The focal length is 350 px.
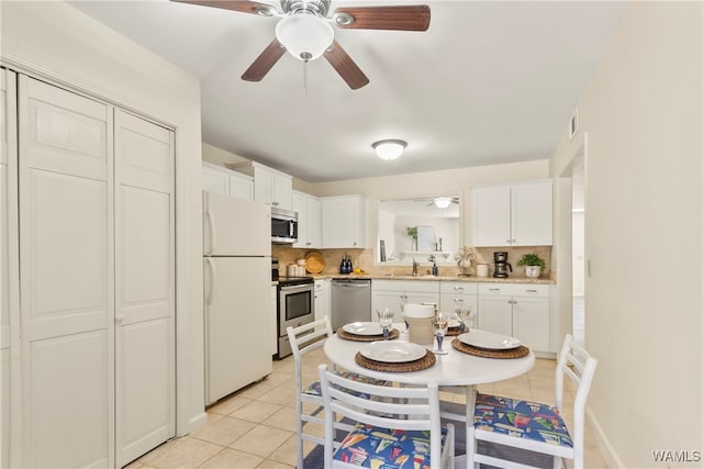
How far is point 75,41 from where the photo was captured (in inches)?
71.2

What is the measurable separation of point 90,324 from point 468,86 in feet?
9.16

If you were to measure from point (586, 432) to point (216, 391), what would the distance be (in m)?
2.70

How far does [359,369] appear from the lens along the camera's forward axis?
4.91 feet

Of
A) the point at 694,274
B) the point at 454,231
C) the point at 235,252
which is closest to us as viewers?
the point at 694,274

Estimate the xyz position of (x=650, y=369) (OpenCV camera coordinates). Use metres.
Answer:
(1.28, 0.58, 1.51)

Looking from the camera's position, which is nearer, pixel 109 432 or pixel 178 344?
pixel 109 432

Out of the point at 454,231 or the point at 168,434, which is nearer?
the point at 168,434

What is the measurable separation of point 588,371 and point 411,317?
80 cm

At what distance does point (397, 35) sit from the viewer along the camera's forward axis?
1954 mm

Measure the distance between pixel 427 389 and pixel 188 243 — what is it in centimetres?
190

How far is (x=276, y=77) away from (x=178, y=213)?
1.13 m

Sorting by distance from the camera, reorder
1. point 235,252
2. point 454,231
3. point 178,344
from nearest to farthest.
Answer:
point 178,344 → point 235,252 → point 454,231

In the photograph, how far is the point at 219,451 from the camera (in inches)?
85.4

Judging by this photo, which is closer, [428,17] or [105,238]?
[428,17]

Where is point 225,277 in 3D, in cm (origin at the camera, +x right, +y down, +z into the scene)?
(-103, 35, 288)

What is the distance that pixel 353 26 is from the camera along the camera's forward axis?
156 centimetres

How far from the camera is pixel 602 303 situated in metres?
2.18

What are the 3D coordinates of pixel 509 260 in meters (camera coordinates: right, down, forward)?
(2.12, 0.36, 4.77)

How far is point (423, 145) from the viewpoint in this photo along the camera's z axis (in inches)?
157

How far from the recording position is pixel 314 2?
162 centimetres

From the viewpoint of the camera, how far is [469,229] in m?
4.98

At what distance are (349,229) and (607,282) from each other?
3.77 metres
